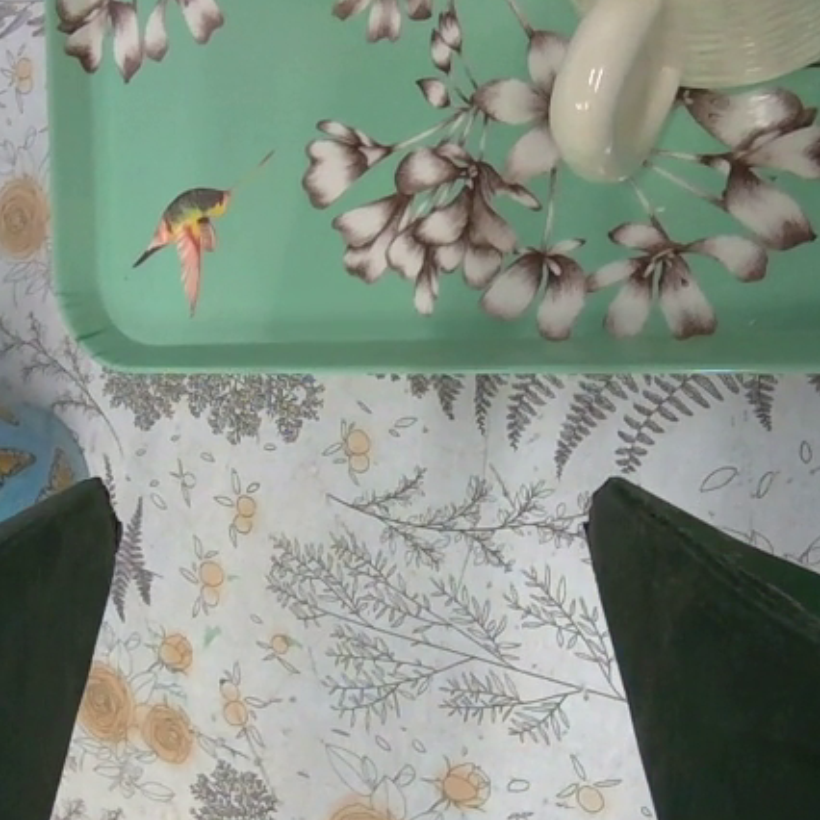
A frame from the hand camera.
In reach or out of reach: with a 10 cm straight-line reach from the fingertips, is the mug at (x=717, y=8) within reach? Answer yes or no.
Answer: No.
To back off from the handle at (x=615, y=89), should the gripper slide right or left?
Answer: left
